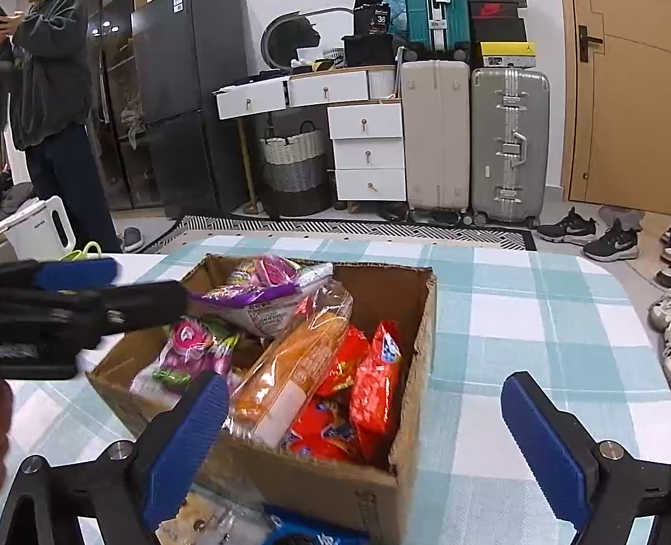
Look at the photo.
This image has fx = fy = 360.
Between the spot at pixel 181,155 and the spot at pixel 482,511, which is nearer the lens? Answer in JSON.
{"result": "spot at pixel 482,511"}
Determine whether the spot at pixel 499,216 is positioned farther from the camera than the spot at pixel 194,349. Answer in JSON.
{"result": true}
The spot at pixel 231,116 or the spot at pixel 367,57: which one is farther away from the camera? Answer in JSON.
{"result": "spot at pixel 231,116"}
